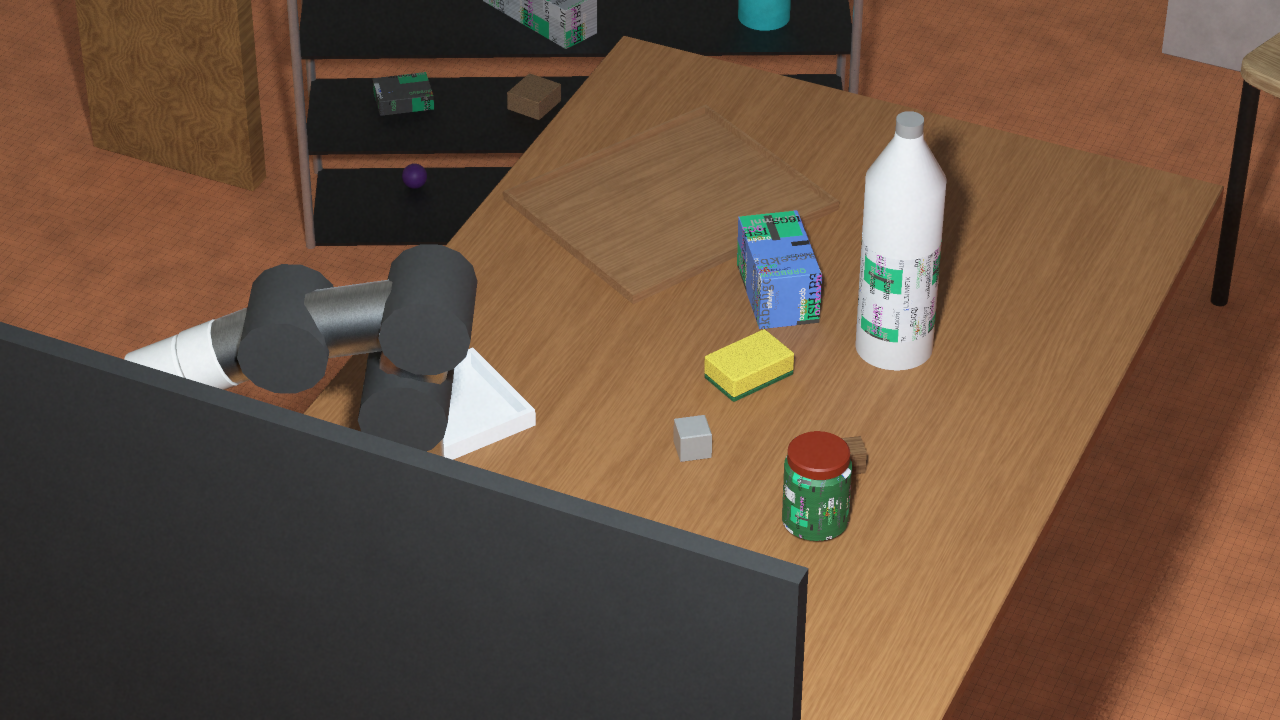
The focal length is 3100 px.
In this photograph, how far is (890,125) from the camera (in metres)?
3.871

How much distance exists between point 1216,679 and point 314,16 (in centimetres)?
179.7

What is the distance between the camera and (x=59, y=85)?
218.00 inches

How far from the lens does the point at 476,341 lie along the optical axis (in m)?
3.528

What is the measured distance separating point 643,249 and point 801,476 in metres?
0.537

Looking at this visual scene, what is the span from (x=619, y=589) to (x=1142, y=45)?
133.92 inches

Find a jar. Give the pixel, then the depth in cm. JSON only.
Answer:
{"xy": [817, 486], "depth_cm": 321.0}

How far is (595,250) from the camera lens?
3659mm

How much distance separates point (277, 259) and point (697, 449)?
191.6cm

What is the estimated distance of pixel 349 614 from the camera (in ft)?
8.636

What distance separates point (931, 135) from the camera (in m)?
3.854

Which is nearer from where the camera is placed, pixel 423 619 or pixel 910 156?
pixel 423 619

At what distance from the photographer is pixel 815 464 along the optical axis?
3.207 m

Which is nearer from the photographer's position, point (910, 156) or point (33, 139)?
point (910, 156)

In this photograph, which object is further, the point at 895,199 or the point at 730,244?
the point at 730,244

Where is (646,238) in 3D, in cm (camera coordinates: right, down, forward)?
(0.8, -14.4, 367.8)

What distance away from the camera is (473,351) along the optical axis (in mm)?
3479

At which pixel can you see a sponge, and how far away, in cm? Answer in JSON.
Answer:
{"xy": [749, 365], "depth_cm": 344.5}

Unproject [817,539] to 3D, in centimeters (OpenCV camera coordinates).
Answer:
(18.6, 18.8, 325.6)
